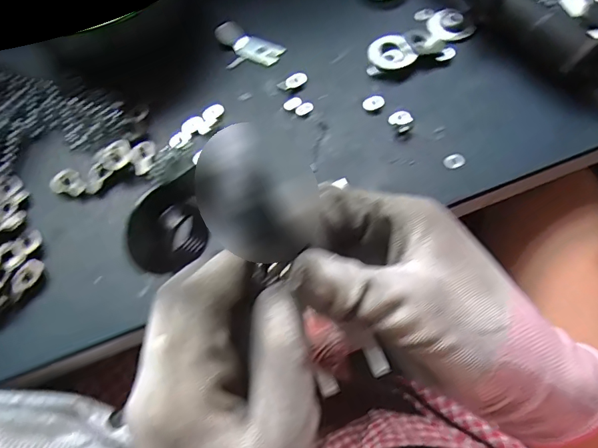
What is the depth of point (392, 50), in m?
0.407
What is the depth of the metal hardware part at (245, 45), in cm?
42.4
